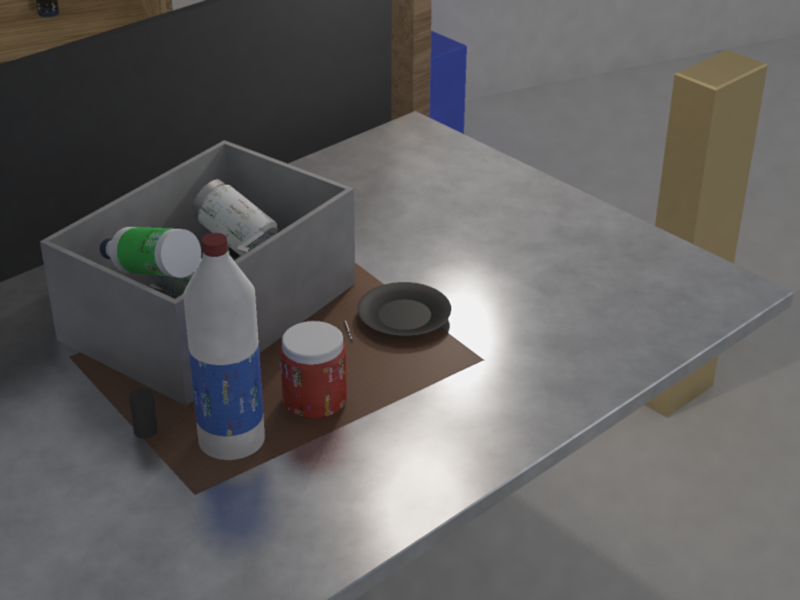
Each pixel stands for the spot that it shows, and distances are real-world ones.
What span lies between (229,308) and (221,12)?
0.827 metres

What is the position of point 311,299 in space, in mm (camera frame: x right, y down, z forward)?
(-133, -1, 2014)

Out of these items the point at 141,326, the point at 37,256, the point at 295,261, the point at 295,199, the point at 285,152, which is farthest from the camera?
the point at 285,152

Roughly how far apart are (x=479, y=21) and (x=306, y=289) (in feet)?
9.004

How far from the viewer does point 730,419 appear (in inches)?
127.58

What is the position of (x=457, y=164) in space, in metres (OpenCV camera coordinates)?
(0.104, -0.245, 2.425)

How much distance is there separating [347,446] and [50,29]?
6.686 ft

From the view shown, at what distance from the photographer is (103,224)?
1.959 meters

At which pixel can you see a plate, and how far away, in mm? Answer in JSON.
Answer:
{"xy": [404, 308], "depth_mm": 2037}

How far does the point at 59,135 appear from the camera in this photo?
215.8 centimetres

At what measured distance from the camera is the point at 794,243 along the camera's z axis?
3.910 metres

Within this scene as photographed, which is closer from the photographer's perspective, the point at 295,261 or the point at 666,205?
the point at 295,261

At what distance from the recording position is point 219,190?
202.4 centimetres

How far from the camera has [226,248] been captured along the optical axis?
161.8 centimetres

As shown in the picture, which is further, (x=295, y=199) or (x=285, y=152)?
(x=285, y=152)

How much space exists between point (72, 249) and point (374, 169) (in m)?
0.663

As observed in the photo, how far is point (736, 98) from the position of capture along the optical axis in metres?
2.826

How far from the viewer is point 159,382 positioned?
1.860 meters

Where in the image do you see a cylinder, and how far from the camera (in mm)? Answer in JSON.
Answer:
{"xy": [143, 413], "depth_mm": 1765}
